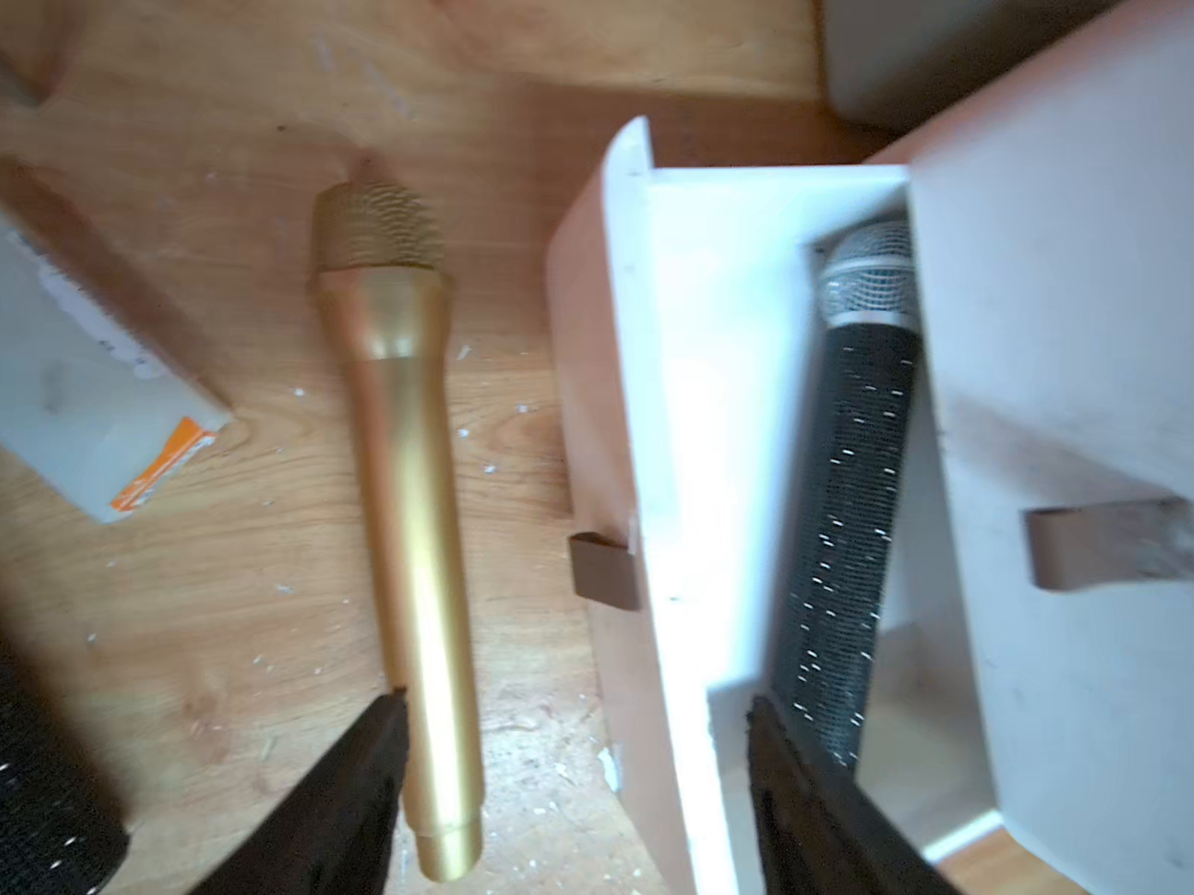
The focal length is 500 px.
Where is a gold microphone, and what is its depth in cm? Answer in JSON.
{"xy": [386, 293], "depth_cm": 16.3}
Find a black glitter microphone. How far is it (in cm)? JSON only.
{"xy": [869, 281], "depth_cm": 21.5}
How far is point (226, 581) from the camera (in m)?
0.186
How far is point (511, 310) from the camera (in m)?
0.217
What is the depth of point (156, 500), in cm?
18.0
